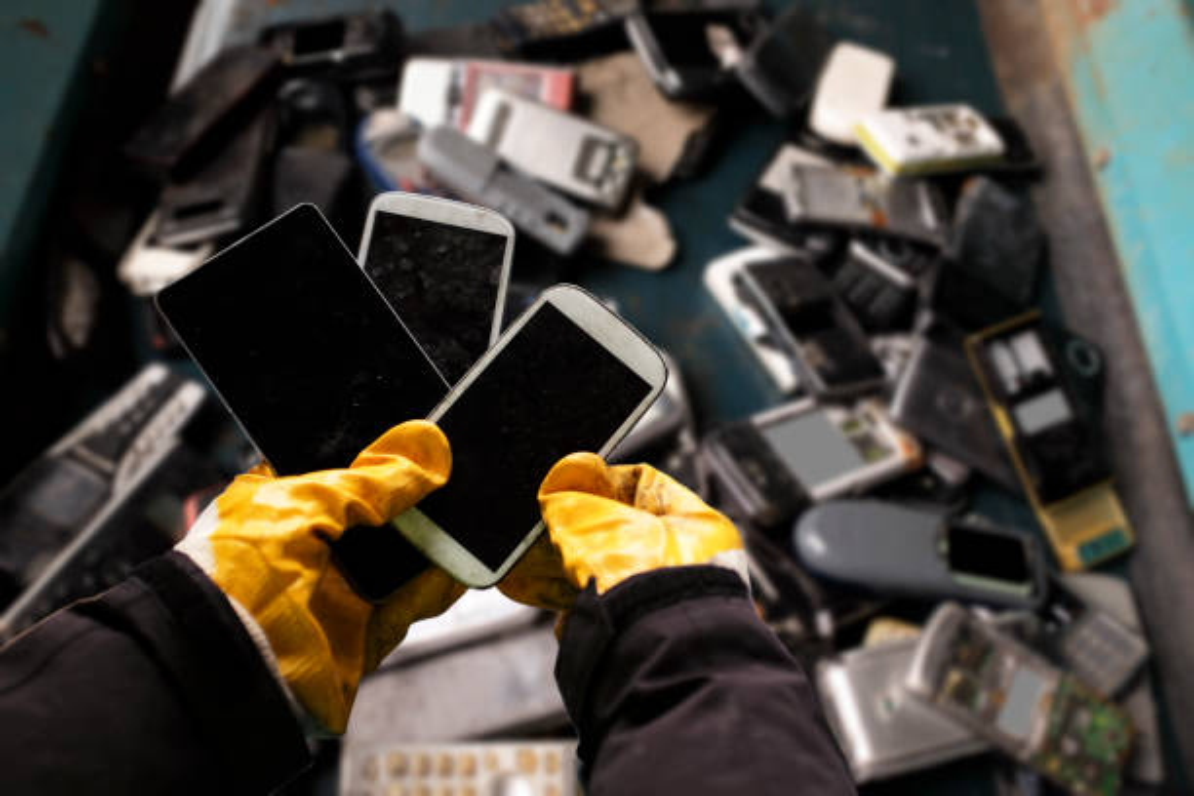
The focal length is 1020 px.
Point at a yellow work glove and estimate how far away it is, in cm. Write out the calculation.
Position in the image: (303, 570)
Opposite edges: (283, 679), (397, 426)
Apparent size = √((397 − 283)² + (679 − 426)²) = 277 px
Physical size ≈ 12.1 cm
Distance from the camera = focal length × physical size / apparent size = 1020 × 12.1 / 277 = 44.6 cm
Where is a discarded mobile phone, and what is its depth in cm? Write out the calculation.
Position in the image: (309, 361)
Opposite edges: (246, 237), (414, 572)
Apparent size = √((414 − 246)² + (572 − 237)²) = 375 px
Physical size ≈ 17.8 cm
Distance from the camera = focal length × physical size / apparent size = 1020 × 17.8 / 375 = 48.4 cm
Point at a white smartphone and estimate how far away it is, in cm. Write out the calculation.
Position in the image: (529, 426)
Opposite edges: (436, 562), (611, 313)
Apparent size = √((611 − 436)² + (562 − 313)²) = 304 px
Physical size ≈ 14.5 cm
Distance from the camera = focal length × physical size / apparent size = 1020 × 14.5 / 304 = 48.7 cm
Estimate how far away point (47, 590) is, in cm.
70.3
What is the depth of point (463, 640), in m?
0.69
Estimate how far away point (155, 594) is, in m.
0.40
